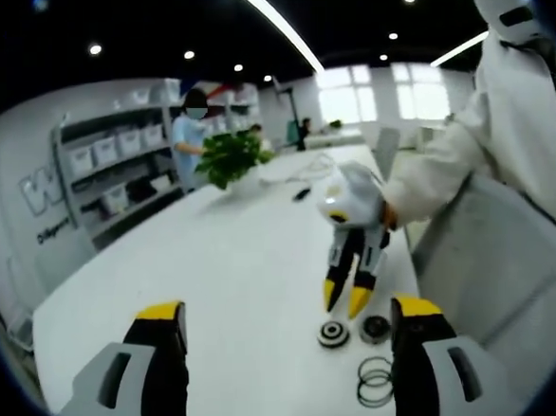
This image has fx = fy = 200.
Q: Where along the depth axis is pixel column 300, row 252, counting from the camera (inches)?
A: 17.1 inches
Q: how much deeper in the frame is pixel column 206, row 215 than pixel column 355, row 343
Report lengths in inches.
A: 23.7 inches
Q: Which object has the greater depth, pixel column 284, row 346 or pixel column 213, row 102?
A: Pixel column 213, row 102
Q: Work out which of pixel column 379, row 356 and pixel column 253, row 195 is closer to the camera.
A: Pixel column 379, row 356
